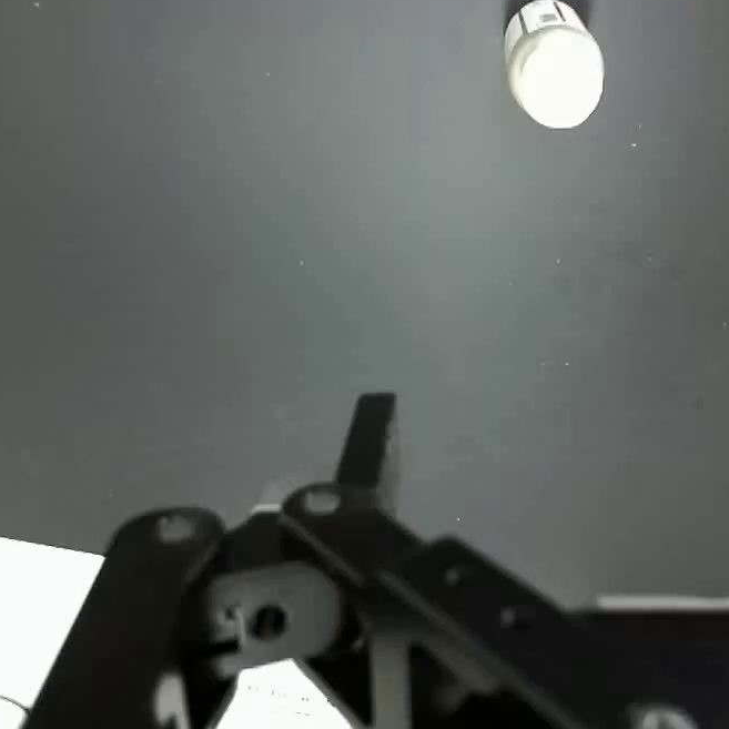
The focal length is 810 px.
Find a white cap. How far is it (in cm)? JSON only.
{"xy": [550, 48], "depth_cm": 40.0}
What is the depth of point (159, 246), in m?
0.573
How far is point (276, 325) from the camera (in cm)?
60.7
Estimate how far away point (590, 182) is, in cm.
54.7
